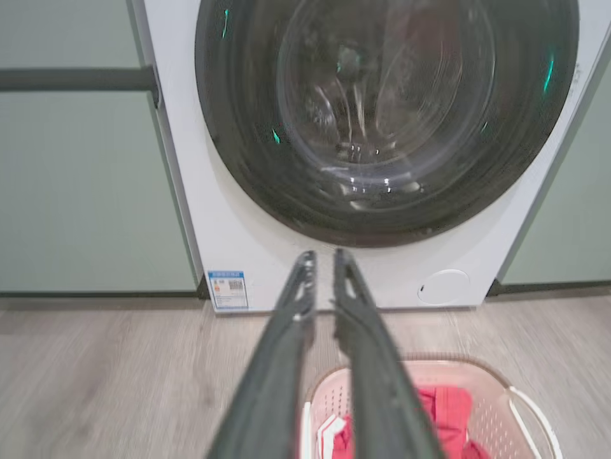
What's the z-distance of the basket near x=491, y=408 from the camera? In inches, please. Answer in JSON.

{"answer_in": 17}

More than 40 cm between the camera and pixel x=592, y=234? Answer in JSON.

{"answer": true}

